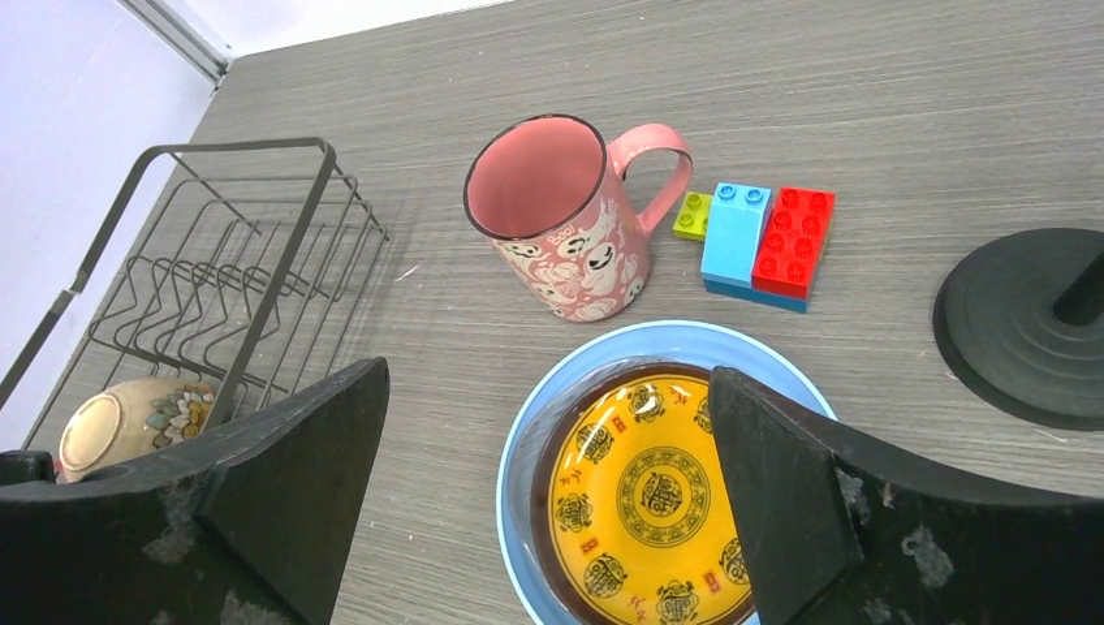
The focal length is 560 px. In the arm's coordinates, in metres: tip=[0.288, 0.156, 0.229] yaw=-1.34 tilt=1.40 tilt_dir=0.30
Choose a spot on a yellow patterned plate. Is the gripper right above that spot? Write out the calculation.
Yellow patterned plate: at (634, 527)
Spot straight below the gripper: (683, 504)
Gap right in the picture ~ -0.029 m
Gap up in the picture ~ -0.010 m
Picture right, in the arm's axes = (cos(yaw), sin(yaw)) = (cos(-1.34), sin(-1.34)) = (0.229, -0.973)
Picture up, in the arm's axes = (-sin(yaw), cos(yaw)) = (0.973, 0.229)
Move = gap right * picture right + gap up * picture up = -0.029 * (0.229, -0.973) + (-0.010) * (0.973, 0.229) = (-0.016, 0.026) m
Goal = tip + move = (0.288, 0.156) + (-0.016, 0.026) = (0.272, 0.182) m
Length of the move = sqrt((-0.016)**2 + 0.026**2) = 0.031 m
Lined up (within 0.02 m)? 0.031 >= 0.02, so no
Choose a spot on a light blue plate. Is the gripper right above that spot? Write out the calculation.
Light blue plate: at (707, 345)
Spot straight below the gripper: (683, 504)
Gap right in the picture ~ 0.025 m
Gap up in the picture ~ 0.088 m
Picture right, in the arm's axes = (cos(yaw), sin(yaw)) = (cos(-1.34), sin(-1.34)) = (0.229, -0.973)
Picture up, in the arm's axes = (-sin(yaw), cos(yaw)) = (0.973, 0.229)
Move = gap right * picture right + gap up * picture up = 0.025 * (0.229, -0.973) + 0.088 * (0.973, 0.229) = (0.091, -0.004) m
Goal = tip + move = (0.288, 0.156) + (0.091, -0.004) = (0.379, 0.152) m
Length of the move = sqrt(0.091**2 + (-0.004)**2) = 0.091 m
Lined up (within 0.02 m)? 0.091 >= 0.02, so no
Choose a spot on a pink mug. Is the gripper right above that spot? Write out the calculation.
Pink mug: at (546, 201)
Spot straight below the gripper: (683, 504)
Gap right in the picture ~ -0.062 m
Gap up in the picture ~ 0.192 m
Picture right, in the arm's axes = (cos(yaw), sin(yaw)) = (cos(-1.34), sin(-1.34)) = (0.229, -0.973)
Picture up, in the arm's axes = (-sin(yaw), cos(yaw)) = (0.973, 0.229)
Move = gap right * picture right + gap up * picture up = -0.062 * (0.229, -0.973) + 0.192 * (0.973, 0.229) = (0.173, 0.104) m
Goal = tip + move = (0.288, 0.156) + (0.173, 0.104) = (0.461, 0.260) m
Length of the move = sqrt(0.173**2 + 0.104**2) = 0.202 m
Lined up (within 0.02 m)? 0.202 >= 0.02, so no
